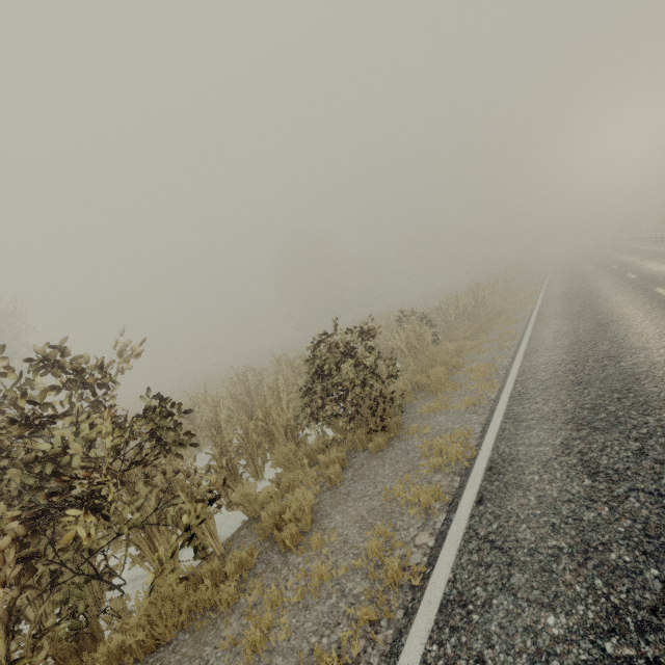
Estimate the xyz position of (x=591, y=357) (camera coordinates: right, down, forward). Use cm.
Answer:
(541, 53, 693)

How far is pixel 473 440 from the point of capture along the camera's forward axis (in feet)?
18.4

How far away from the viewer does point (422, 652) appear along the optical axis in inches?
98.0

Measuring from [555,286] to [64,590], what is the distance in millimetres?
24088

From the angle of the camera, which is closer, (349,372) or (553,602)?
(553,602)

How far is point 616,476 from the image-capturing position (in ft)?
11.4

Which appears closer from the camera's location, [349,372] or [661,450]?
[661,450]

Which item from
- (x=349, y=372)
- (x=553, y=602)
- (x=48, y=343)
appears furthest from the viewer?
(x=349, y=372)

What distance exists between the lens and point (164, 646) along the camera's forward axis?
3488 mm

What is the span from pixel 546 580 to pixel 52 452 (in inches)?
194

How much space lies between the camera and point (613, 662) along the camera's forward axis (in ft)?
6.65

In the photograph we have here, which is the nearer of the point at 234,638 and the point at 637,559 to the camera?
the point at 637,559

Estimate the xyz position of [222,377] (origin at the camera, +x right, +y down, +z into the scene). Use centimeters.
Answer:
(-928, 383, 2816)

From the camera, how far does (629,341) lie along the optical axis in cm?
711

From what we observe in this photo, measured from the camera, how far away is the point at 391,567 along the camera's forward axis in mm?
3361

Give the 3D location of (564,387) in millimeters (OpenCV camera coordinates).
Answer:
(4212, 990, 6031)

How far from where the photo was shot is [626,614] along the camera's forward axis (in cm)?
225

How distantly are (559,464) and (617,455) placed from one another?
59 cm

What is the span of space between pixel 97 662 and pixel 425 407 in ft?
20.8

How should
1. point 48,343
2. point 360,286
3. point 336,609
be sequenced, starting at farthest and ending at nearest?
point 360,286 > point 48,343 > point 336,609

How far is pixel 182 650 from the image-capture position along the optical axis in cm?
337
